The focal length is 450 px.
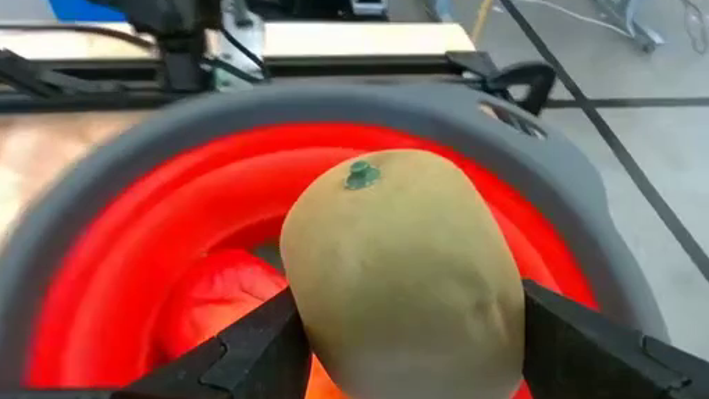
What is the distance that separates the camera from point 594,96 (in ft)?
7.224

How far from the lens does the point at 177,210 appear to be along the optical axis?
179 mm

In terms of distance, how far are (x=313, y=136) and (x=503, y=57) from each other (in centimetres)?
247.2

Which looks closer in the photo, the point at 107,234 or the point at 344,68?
the point at 107,234

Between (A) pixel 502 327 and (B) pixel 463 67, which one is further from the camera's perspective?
(B) pixel 463 67

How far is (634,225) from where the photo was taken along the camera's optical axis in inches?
64.57

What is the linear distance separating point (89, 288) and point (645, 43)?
10.410 feet

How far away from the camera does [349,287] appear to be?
7.1 cm

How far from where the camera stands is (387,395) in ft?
0.271

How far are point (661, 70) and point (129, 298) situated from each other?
2.966 metres

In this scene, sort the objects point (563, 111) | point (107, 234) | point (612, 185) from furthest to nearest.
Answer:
1. point (563, 111)
2. point (612, 185)
3. point (107, 234)

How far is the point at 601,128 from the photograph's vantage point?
6.680 feet

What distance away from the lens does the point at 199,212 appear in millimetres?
185

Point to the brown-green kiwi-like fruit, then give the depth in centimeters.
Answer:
[406, 288], 7.3 centimeters

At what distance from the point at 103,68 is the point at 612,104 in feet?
7.484

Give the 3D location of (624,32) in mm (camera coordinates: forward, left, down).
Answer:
(2667, -1621, -999)

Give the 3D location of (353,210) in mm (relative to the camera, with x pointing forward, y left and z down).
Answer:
(73, 0, 2)

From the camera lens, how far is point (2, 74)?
0.455 metres
